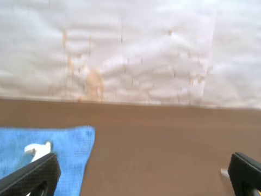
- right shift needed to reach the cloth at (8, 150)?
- No.
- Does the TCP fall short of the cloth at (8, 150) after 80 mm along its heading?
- Yes.
